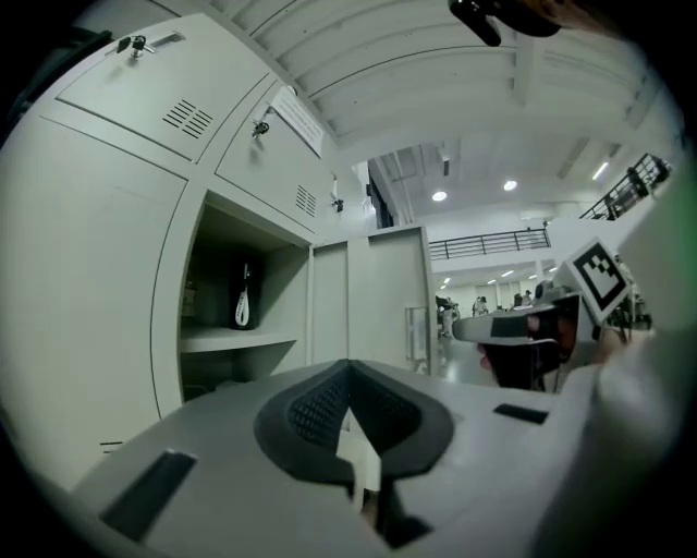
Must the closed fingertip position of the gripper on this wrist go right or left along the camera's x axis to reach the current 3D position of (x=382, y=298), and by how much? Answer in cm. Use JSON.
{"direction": "right", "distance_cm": 5.8}

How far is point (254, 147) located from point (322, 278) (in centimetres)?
30.7

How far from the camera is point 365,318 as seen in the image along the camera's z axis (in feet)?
0.987

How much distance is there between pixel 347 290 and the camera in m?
0.329

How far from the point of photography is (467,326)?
0.139 metres

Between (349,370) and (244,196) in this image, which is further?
(244,196)

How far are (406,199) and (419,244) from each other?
19.612 ft

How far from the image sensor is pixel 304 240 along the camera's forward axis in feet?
1.190

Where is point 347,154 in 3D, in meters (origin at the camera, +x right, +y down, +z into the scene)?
(0.010, -1.213, 1.371)

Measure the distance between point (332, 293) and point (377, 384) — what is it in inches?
10.86

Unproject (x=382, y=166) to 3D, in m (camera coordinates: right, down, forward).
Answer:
(0.981, -3.102, 3.941)

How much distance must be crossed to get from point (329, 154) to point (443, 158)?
15.923ft

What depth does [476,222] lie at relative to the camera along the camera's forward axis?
5.110m

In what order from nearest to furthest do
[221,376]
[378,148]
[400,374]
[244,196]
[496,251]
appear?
[400,374], [244,196], [221,376], [378,148], [496,251]

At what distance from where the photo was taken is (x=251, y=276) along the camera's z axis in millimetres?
392

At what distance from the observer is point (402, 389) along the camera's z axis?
0.068m

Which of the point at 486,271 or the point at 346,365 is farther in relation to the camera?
the point at 486,271

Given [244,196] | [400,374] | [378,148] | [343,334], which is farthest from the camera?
[378,148]

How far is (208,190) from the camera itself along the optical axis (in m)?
0.176

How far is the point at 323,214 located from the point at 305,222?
9.4cm

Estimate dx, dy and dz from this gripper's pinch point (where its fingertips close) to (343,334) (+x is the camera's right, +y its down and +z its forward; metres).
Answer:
(-0.015, 0.056, 0.208)

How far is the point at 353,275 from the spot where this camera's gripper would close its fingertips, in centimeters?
22.3

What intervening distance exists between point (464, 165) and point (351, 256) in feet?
19.704

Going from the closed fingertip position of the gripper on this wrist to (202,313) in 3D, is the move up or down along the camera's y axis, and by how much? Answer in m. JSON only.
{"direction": "down", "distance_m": 0.056}

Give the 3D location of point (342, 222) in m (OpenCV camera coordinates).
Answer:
(-0.015, -0.191, 0.539)

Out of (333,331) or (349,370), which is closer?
(349,370)

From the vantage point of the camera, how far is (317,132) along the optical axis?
0.440 m
